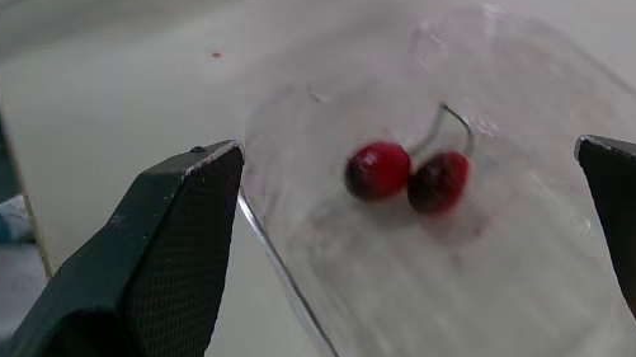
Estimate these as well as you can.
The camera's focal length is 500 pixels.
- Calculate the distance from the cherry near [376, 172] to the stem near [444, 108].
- about 0.069 metres
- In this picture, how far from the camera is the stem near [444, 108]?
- about 0.279 metres
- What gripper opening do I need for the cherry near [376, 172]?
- about 0.030 metres
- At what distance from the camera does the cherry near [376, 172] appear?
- about 0.230 metres
